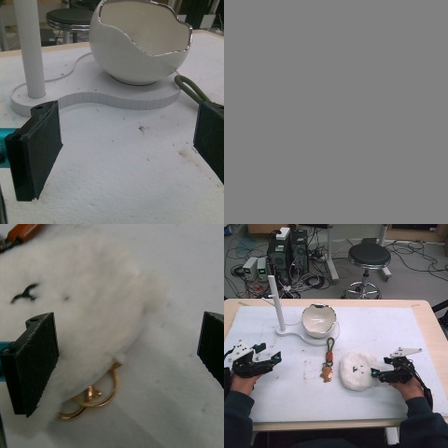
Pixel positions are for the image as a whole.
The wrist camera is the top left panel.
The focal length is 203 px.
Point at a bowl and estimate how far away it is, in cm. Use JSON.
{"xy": [143, 39], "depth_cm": 32.3}
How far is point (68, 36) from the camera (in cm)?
191.7
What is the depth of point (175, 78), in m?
0.295
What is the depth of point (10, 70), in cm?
30.7
